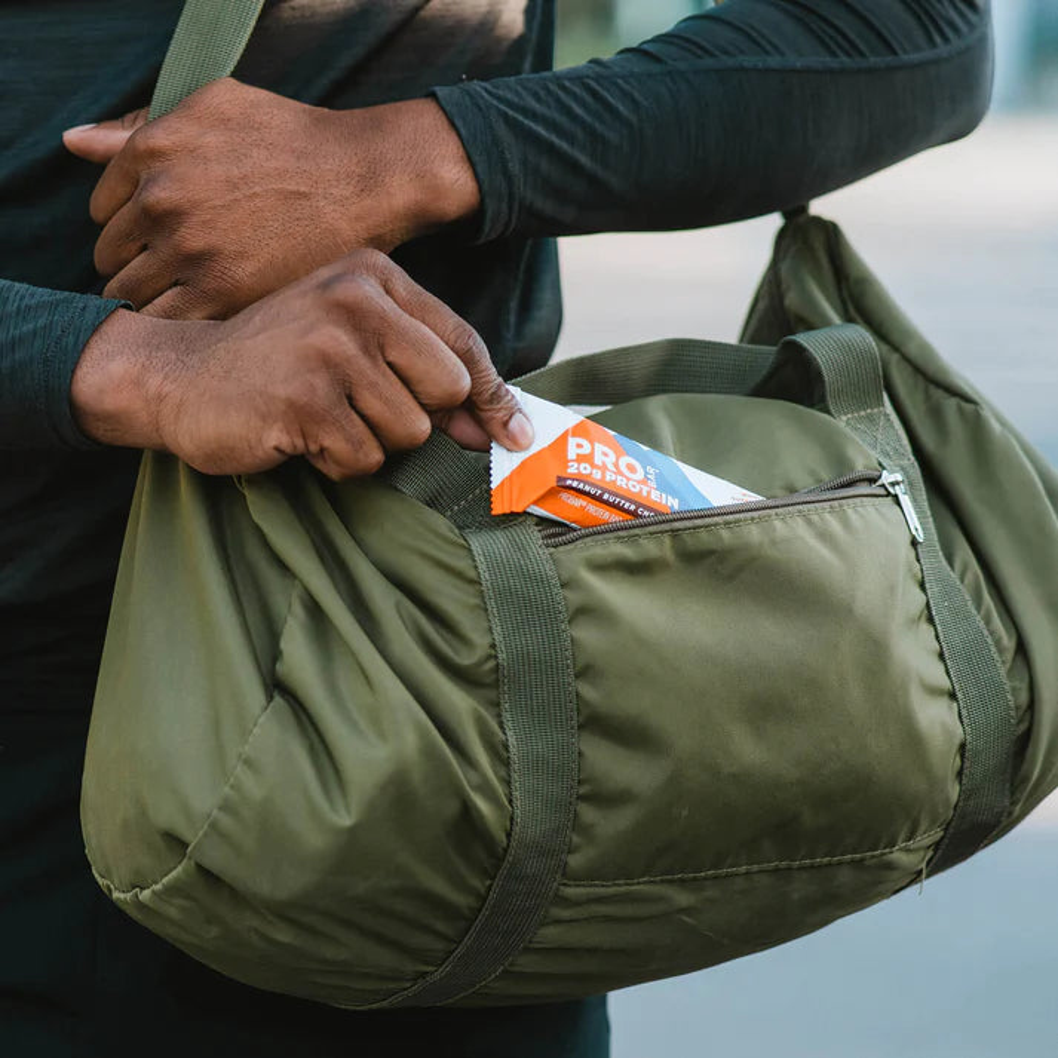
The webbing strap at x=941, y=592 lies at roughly 106.9 cm from the camera.
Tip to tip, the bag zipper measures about 14.7 cm.
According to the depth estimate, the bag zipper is 103.5 cm from the camera.
